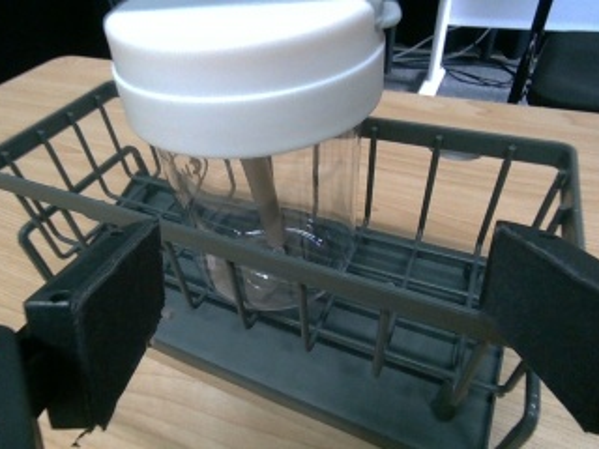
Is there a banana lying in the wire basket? No, there is no banana in the basket.
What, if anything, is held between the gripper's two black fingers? The gripper isn't holding anything between its fingers.
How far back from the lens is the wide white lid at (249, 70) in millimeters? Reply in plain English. About 94 mm.
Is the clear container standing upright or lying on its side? The clear container is standing upright.
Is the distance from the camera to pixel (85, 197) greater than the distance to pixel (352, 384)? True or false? false
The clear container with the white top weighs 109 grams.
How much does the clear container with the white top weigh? The clear container with the white top weighs 109 grams.
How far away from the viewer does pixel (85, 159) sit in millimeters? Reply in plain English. About 356 mm from the camera.
